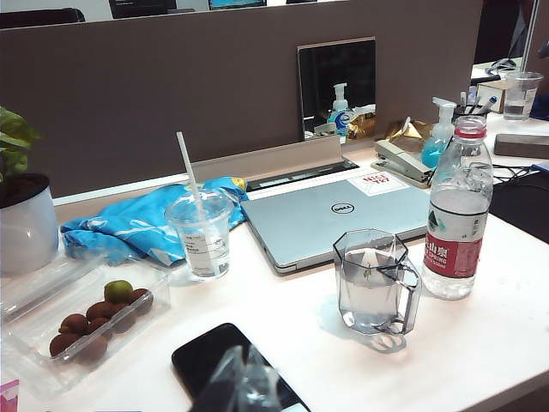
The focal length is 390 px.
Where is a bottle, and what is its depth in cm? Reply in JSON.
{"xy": [461, 182], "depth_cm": 43.0}
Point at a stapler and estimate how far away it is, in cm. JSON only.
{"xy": [395, 160], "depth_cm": 84.0}
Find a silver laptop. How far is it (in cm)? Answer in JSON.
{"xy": [296, 225], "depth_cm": 65.0}
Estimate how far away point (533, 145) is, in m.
0.863
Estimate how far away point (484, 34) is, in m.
2.555
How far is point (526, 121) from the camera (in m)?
1.117
